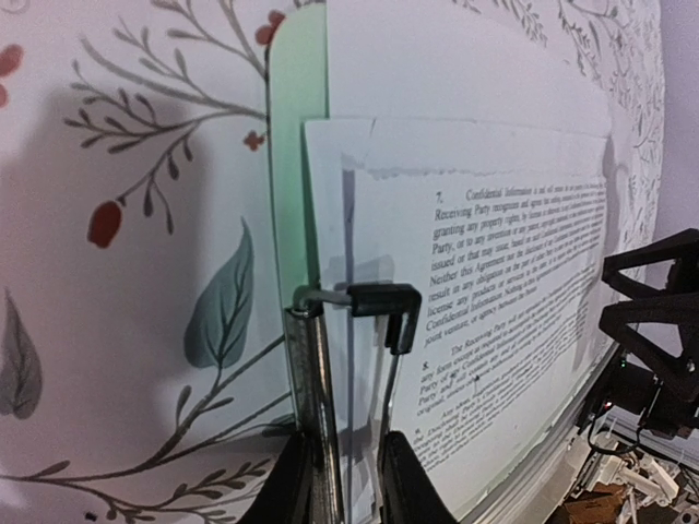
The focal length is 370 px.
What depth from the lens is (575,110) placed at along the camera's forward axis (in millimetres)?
151

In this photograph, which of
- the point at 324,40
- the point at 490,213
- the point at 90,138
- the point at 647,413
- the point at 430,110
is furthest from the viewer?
the point at 647,413

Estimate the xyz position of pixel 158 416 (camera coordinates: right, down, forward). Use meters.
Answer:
(-0.041, 0.035, 0.069)

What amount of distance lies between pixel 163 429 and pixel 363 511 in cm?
8.3

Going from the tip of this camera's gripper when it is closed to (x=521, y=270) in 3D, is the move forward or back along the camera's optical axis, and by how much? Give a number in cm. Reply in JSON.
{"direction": "forward", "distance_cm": 4.7}

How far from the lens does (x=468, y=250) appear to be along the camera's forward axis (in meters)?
0.112

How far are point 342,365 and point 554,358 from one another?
0.172 meters

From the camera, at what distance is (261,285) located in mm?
78

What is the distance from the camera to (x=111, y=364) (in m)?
0.061

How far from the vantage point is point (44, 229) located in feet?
0.160

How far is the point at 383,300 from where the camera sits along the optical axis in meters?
0.076

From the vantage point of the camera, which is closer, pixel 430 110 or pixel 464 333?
pixel 430 110

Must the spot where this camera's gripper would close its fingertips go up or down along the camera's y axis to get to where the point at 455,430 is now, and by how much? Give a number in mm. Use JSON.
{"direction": "down", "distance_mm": 20}

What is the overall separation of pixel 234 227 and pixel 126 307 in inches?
1.04

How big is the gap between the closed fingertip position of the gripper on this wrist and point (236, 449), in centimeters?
3.0

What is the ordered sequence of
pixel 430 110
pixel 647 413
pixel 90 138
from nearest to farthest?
pixel 90 138 < pixel 430 110 < pixel 647 413

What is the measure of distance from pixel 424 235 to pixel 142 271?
69 mm

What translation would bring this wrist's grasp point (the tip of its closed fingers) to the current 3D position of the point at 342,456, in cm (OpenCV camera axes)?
(-0.2, 0.6, 0.5)

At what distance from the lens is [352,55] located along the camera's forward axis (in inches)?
2.96

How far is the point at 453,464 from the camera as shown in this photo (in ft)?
0.486

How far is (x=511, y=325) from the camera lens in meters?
0.144

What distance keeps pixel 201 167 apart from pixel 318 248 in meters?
0.030

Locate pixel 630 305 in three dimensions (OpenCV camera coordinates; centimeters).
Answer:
(15.4, 2.6, 16.0)

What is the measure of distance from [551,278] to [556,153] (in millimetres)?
60

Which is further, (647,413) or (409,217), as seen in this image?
(647,413)

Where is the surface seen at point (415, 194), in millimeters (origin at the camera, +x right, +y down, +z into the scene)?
(18, -16, 93)

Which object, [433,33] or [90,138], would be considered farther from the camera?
[433,33]
